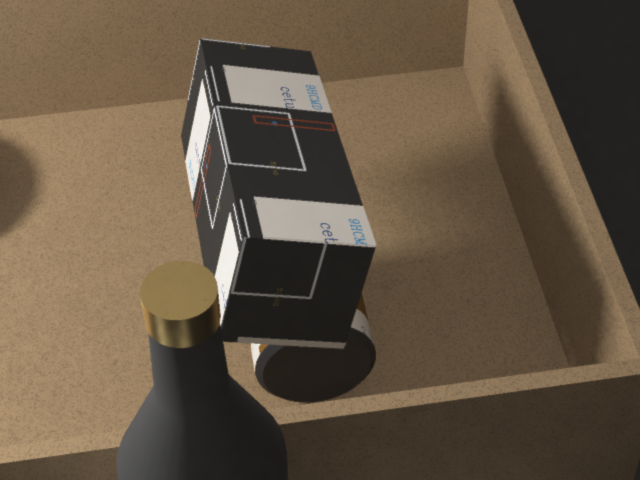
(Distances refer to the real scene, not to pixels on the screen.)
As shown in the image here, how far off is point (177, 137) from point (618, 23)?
0.371 m

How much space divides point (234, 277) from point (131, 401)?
17.8cm

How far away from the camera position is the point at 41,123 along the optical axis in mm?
1033

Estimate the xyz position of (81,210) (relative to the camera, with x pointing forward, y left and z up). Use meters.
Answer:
(0.971, 0.168, 0.021)

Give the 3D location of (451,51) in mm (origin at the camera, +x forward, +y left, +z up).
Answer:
(1057, -101, 145)

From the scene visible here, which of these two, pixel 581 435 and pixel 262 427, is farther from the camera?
pixel 581 435

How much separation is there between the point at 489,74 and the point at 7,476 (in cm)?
46.7

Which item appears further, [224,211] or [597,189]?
[597,189]

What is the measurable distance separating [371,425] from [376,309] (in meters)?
0.195

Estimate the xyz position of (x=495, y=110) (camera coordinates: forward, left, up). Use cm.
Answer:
(98.3, -12.5, 9.3)

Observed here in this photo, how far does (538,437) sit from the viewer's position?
75.3 centimetres

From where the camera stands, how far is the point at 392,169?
995mm

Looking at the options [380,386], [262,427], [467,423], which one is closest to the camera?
[262,427]

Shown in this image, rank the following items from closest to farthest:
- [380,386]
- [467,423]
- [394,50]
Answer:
[467,423]
[380,386]
[394,50]

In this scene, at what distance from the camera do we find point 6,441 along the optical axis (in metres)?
0.840

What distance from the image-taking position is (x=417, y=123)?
1027 mm

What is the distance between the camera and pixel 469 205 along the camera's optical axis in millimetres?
970

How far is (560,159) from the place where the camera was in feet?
2.735

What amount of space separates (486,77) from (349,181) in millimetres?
267

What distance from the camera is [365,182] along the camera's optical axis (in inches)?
38.83

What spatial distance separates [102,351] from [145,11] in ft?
0.836

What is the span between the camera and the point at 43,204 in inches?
38.41

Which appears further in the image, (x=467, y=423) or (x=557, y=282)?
(x=557, y=282)
